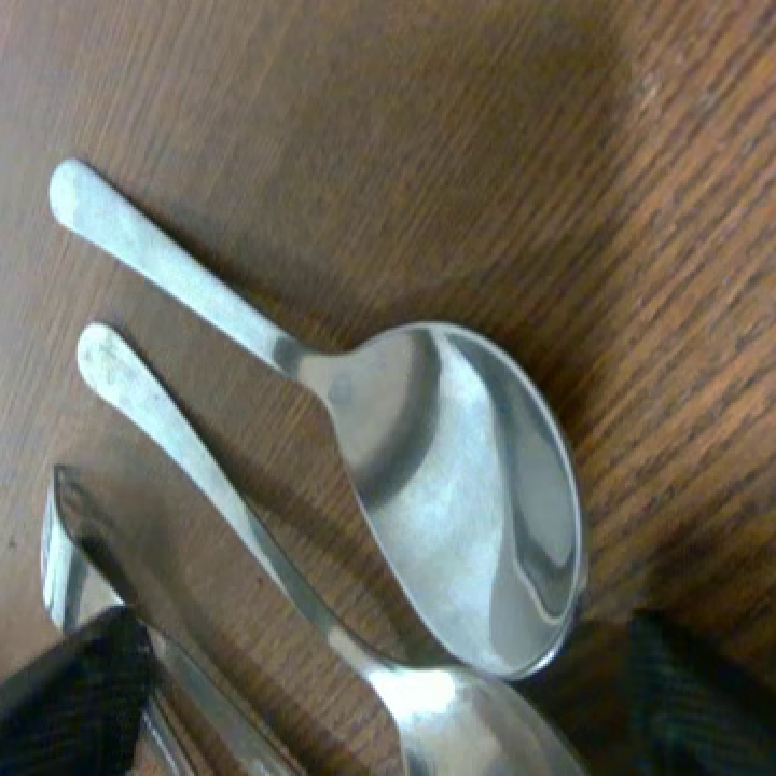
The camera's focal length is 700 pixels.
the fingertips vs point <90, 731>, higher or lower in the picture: Higher.
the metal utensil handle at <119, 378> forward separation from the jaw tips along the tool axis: 9.7 cm.
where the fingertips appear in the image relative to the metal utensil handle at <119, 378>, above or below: Below.
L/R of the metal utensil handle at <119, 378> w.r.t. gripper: Left.
